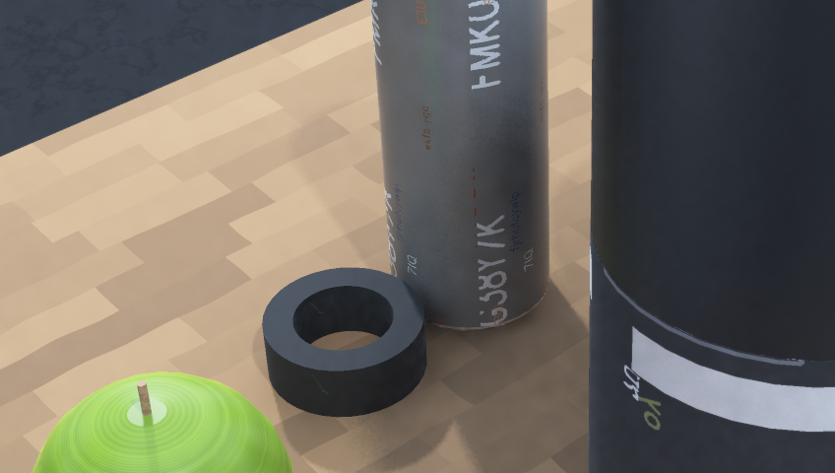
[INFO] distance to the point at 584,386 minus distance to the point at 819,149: 10.1 in
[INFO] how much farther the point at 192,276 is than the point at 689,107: 12.0 in
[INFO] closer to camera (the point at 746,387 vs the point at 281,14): the point at 746,387
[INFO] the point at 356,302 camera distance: 23.8 in
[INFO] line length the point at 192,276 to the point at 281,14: 59.1 in
